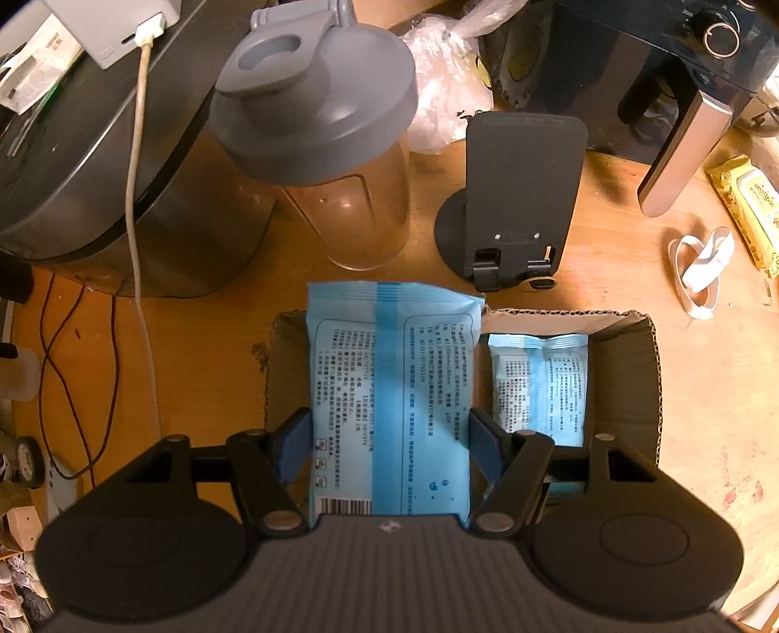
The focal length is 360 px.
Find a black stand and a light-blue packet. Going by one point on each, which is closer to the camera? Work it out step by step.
Black stand: pixel (501, 232), depth ≈ 19.9 cm
Light-blue packet: pixel (390, 348), depth ≈ 13.6 cm
Depths: 13.6 < 19.9
Answer: light-blue packet
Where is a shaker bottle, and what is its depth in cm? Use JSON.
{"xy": [315, 102], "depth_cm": 10.1}
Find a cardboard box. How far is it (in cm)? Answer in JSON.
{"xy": [623, 372], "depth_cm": 20.1}
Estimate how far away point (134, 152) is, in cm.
11.5
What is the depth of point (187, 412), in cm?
27.2
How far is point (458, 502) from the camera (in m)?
0.124
